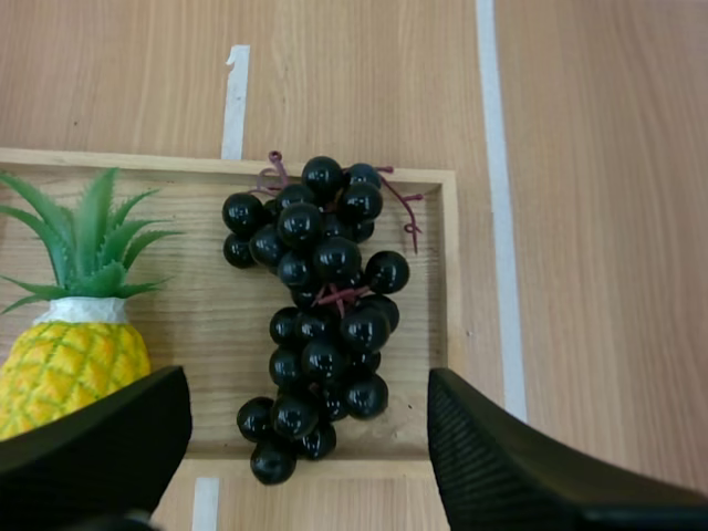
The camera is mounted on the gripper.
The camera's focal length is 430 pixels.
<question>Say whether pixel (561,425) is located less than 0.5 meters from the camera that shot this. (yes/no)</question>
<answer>yes</answer>
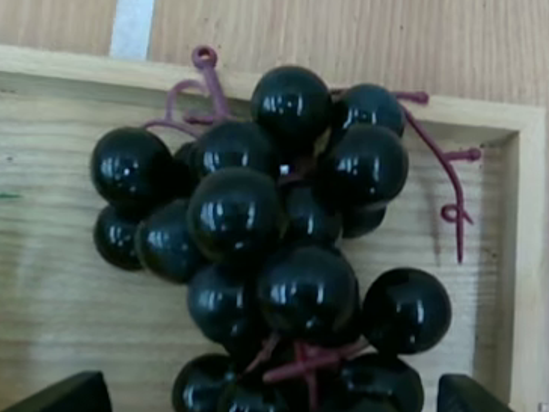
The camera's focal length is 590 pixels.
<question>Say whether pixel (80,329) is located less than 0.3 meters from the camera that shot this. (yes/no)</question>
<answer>yes</answer>
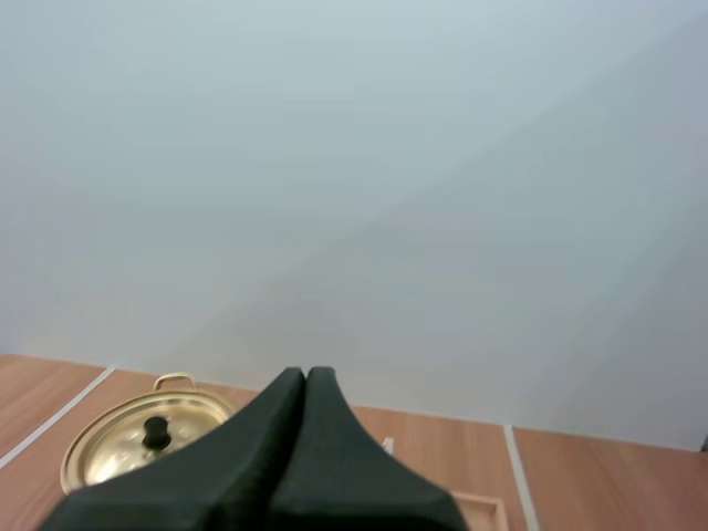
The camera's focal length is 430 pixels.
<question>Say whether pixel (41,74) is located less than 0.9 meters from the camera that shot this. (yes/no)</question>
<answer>yes</answer>
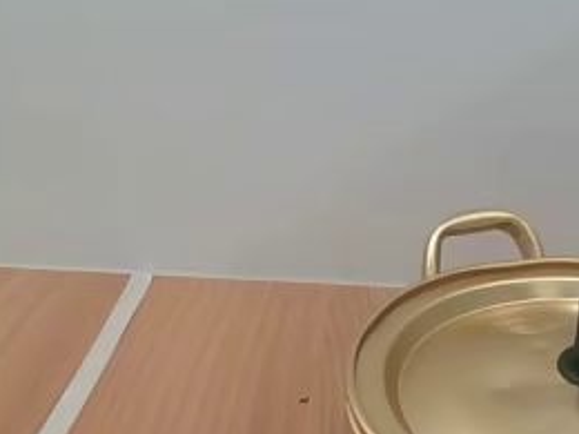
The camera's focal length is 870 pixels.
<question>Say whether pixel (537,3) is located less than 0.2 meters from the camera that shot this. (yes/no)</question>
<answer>no</answer>
